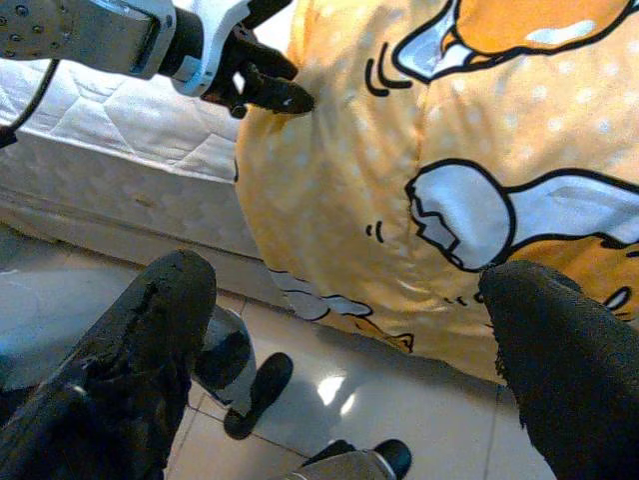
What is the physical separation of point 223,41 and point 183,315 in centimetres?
24.9

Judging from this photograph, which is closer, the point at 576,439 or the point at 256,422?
the point at 576,439

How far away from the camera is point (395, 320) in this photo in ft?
1.708

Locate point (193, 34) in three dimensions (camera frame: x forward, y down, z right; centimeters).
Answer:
(27.1, -13.6, -8.3)

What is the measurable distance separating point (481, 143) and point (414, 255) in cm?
13.6

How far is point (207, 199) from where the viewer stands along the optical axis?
56.1 cm

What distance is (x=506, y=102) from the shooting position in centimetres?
30.1

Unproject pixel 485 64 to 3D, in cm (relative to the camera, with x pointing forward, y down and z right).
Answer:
(30.4, -13.0, 12.7)

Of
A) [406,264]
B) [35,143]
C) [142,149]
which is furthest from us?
[35,143]

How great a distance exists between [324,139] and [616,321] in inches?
12.41

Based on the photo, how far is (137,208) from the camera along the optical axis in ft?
2.287

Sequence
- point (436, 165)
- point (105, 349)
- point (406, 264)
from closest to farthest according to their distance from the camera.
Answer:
point (105, 349), point (436, 165), point (406, 264)

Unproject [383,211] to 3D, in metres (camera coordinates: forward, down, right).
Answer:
(0.387, -0.024, 0.063)

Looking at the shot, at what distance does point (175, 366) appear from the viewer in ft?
0.242

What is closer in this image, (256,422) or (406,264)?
(406,264)

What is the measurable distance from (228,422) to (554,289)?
81.9 cm

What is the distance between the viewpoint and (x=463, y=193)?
1.109ft

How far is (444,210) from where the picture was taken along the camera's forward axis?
0.353m

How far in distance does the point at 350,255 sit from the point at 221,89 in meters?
0.229

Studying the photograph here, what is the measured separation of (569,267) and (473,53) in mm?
190

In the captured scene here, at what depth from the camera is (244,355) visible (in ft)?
1.813

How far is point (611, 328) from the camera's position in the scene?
0.221 ft

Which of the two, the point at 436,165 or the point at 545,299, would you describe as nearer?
the point at 545,299
